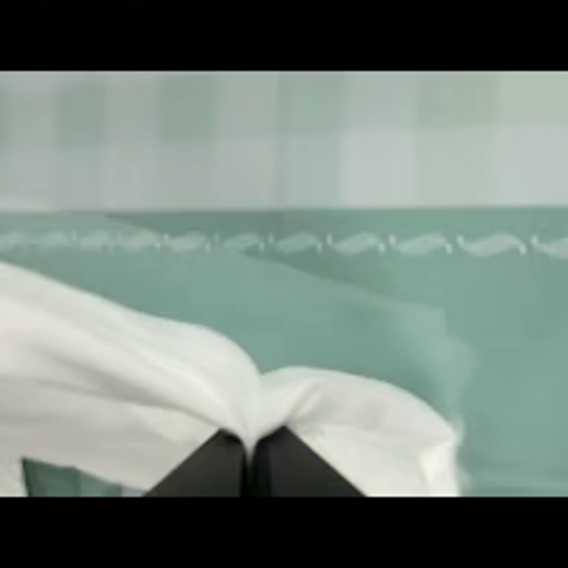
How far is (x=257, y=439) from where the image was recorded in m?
0.176

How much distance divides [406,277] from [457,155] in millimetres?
70

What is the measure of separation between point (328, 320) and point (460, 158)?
11.4cm

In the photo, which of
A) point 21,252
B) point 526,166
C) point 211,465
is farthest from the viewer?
point 21,252

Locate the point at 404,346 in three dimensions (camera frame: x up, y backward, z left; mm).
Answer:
(-17, -327, -89)

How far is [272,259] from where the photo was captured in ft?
1.154

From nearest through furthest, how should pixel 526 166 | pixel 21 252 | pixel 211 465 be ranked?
pixel 211 465
pixel 526 166
pixel 21 252

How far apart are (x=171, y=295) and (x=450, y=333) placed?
17.3cm

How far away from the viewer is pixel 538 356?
0.990 ft

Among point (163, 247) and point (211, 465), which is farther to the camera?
point (163, 247)

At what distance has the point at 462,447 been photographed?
31.6cm

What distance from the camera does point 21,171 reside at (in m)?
0.420

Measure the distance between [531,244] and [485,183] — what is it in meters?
0.040

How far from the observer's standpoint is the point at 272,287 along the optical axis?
1.157 ft

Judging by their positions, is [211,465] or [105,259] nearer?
[211,465]

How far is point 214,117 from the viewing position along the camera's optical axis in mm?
362

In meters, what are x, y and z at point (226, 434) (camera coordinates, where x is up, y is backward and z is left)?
(-0.035, -0.172, 0.006)

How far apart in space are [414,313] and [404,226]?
49 mm

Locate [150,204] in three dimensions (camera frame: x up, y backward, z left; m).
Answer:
(0.073, -0.381, 0.063)

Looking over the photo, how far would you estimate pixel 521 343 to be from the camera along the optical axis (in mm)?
305

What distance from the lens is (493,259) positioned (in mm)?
309

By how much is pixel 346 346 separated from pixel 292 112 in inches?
5.58
